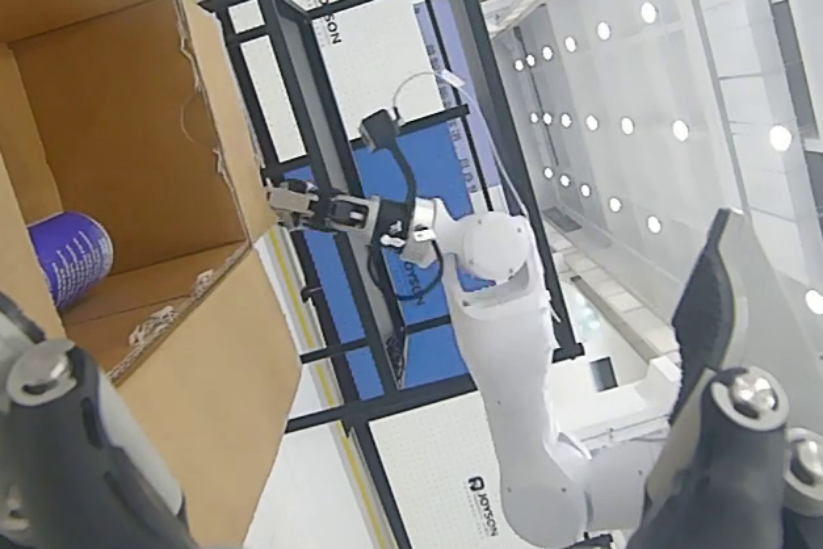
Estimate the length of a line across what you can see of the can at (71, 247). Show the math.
Physical size ≈ 5.8 cm
Opposite edges: (59, 215), (89, 290)
Size in pixels = √((89 - 59)² + (290 - 215)²) = 81 px
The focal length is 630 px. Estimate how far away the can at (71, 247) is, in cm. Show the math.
Depth = focal length × physical size / size in pixels = 630 × 5.8 / 81 = 45.1 cm
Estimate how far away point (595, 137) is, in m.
6.72
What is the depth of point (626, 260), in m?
6.57
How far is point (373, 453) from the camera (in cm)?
358.0
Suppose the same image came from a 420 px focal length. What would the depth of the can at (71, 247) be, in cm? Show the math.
Depth = focal length × physical size / size in pixels = 420 × 5.8 / 81 = 30.1 cm
